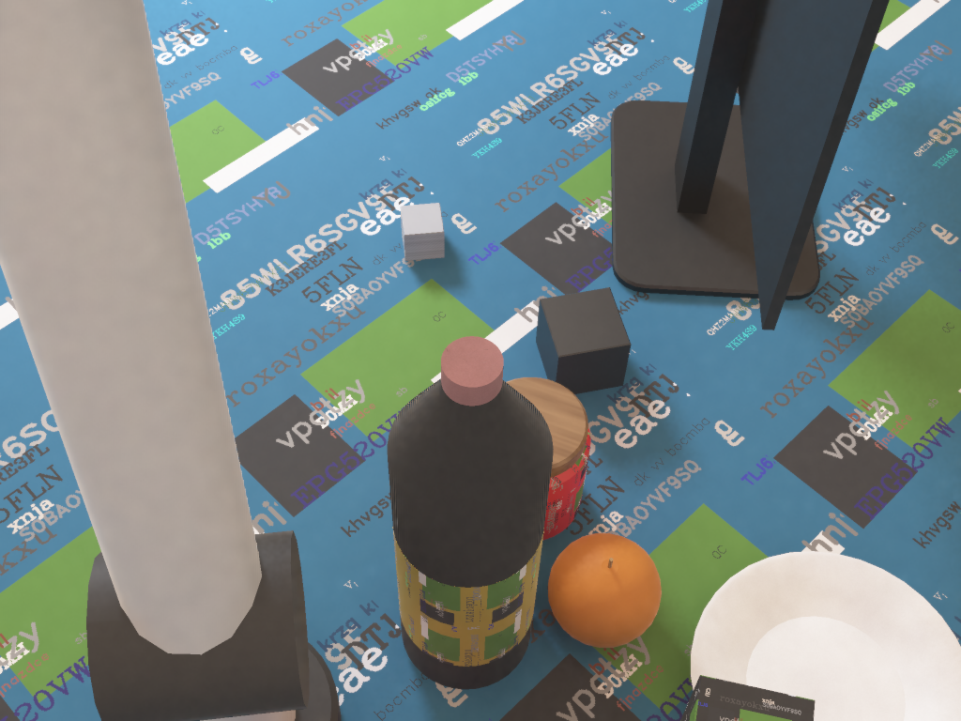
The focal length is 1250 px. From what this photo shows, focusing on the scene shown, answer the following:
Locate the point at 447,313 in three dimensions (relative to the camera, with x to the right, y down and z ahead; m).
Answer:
(-0.027, -0.038, 1.008)

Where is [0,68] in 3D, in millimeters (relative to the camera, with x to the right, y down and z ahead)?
(-151, -92, 395)

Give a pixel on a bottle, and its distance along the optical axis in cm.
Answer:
[468, 518], 63.7 cm

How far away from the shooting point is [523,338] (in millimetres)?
995

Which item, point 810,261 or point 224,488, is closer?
point 224,488

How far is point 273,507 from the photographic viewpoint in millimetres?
903

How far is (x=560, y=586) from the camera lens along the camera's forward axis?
812 mm

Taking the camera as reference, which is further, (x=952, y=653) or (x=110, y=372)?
(x=952, y=653)

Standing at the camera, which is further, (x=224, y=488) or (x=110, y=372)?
(x=224, y=488)

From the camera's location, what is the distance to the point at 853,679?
83.2cm

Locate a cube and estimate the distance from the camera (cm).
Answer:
[422,231], 101.5 cm

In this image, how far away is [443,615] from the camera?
0.736 metres

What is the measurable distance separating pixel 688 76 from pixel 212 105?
0.441 m

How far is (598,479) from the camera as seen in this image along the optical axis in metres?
0.921

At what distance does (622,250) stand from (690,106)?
128mm

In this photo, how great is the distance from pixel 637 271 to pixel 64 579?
1.633 ft

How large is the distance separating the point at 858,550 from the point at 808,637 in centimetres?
8.3

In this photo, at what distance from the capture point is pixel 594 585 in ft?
2.621

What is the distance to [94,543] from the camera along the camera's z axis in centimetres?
88.4
